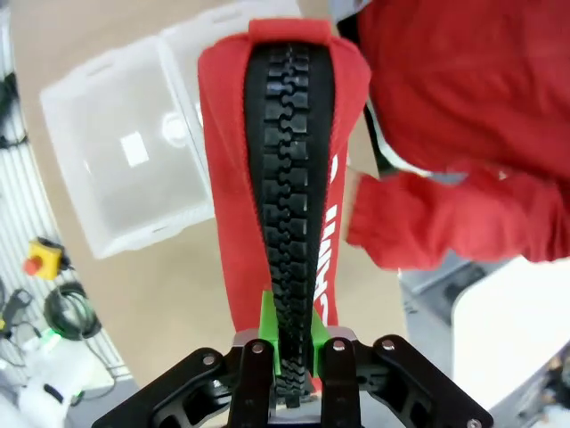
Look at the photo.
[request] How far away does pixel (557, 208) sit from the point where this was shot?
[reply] Close to 11.9 inches.
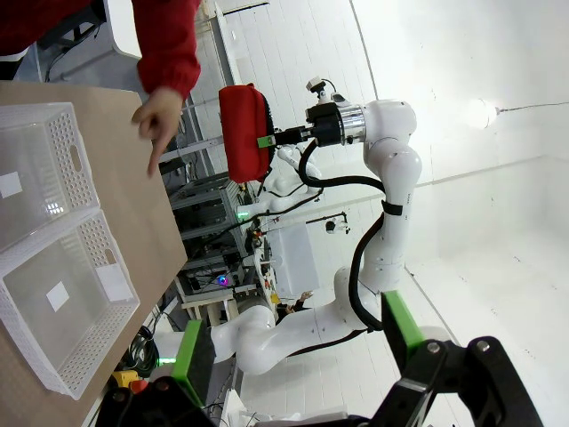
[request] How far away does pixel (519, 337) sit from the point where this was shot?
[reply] Close to 111.8 inches.
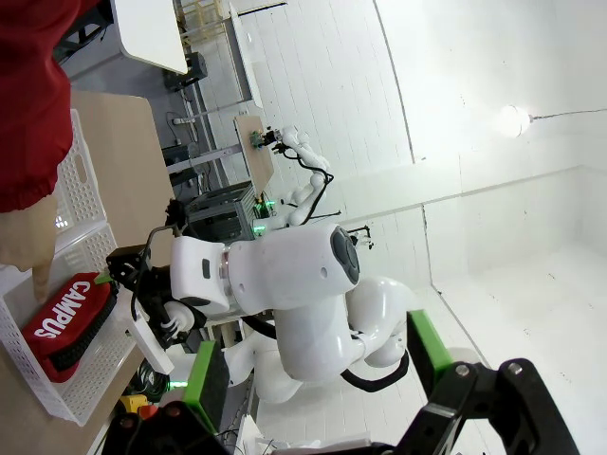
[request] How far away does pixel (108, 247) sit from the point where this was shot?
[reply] Close to 21.9 inches.
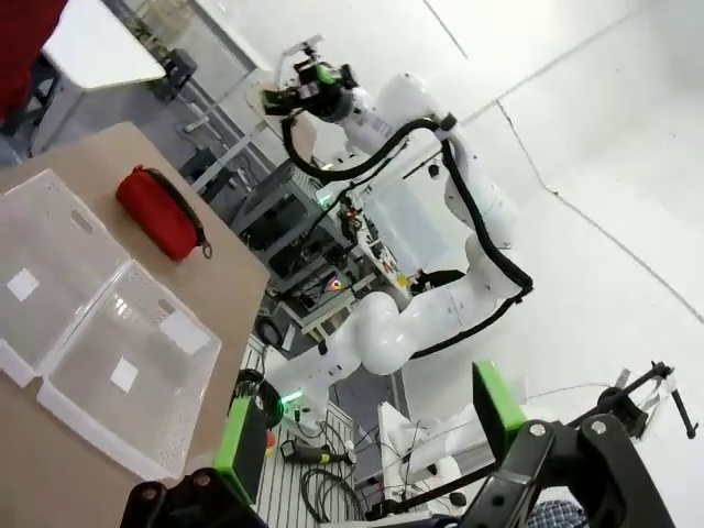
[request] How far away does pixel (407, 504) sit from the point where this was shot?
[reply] Close to 38.0 inches.
